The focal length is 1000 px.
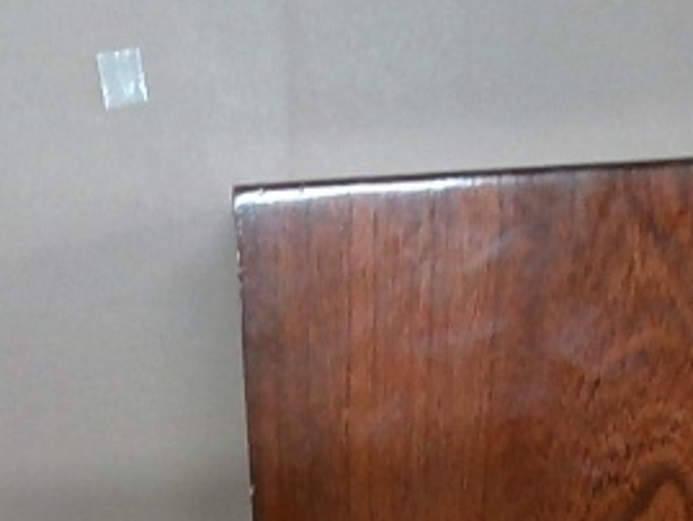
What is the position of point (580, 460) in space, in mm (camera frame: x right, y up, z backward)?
(87, -75, -381)

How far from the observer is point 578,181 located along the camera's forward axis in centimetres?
37.9

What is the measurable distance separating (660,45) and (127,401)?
356mm

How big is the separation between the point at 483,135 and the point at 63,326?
260 millimetres

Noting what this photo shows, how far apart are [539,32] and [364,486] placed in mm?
316

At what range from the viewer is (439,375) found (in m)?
0.373

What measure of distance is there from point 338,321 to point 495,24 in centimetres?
27.7

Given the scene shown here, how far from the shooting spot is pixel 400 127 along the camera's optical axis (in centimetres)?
58.2

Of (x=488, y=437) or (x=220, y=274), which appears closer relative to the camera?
(x=488, y=437)

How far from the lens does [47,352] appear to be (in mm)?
561

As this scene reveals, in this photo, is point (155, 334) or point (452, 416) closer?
point (452, 416)

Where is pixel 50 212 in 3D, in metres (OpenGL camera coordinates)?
(-0.168, 0.028, -0.560)

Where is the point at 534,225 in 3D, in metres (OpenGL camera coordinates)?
(0.066, 0.011, -0.377)

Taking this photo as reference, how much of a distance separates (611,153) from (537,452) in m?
0.264

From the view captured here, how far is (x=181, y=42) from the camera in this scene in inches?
22.34

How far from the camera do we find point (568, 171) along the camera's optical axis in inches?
14.93

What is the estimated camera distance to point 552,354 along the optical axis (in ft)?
1.242

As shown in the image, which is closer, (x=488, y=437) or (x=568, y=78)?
(x=488, y=437)

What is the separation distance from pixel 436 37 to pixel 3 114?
24.4 centimetres

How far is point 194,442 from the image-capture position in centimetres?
57.1

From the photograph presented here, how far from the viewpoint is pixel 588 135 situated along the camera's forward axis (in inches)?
23.41
